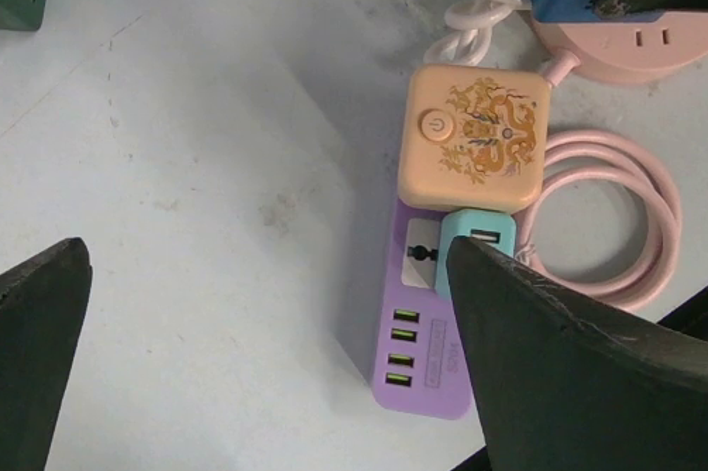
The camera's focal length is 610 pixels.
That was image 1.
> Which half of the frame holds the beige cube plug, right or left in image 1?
Right
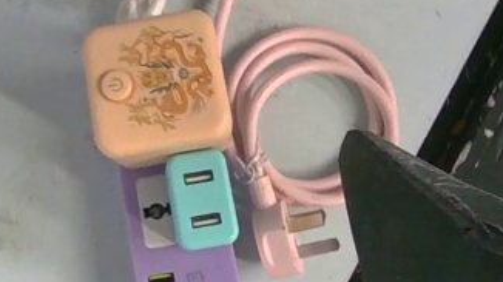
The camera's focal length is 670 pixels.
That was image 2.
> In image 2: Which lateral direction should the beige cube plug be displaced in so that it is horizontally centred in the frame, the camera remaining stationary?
Right
